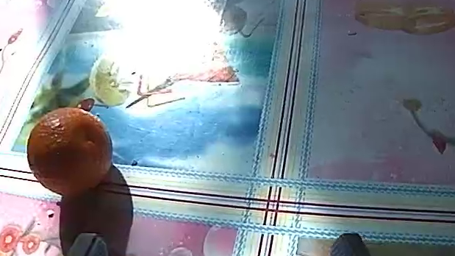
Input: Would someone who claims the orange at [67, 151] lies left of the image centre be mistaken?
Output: no
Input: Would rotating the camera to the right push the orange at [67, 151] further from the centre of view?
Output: yes
